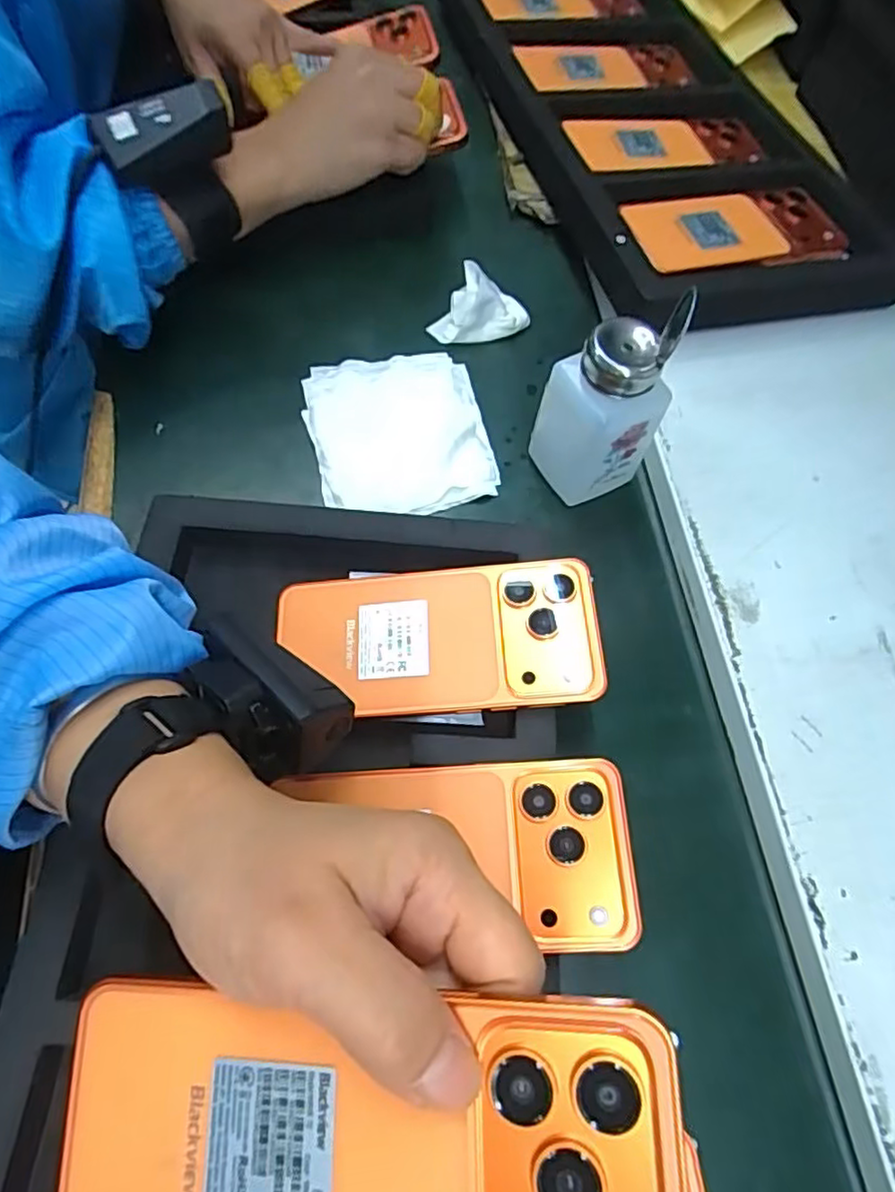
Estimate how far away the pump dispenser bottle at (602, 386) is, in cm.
36.3
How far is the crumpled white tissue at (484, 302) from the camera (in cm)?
44.2
